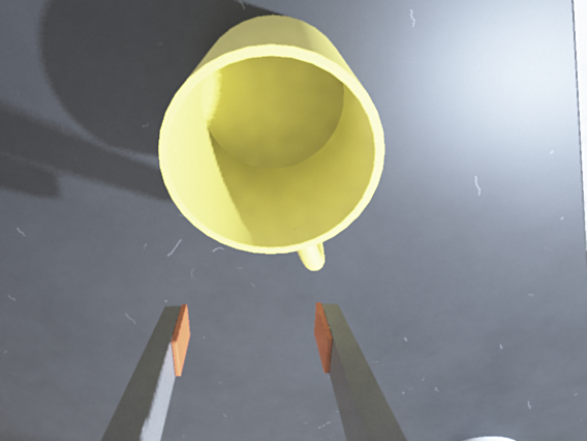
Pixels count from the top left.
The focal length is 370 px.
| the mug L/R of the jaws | Right |
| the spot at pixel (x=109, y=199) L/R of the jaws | Left |
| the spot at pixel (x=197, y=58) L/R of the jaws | Left |
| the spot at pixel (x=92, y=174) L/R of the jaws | Left |
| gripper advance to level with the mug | 8.3 cm |
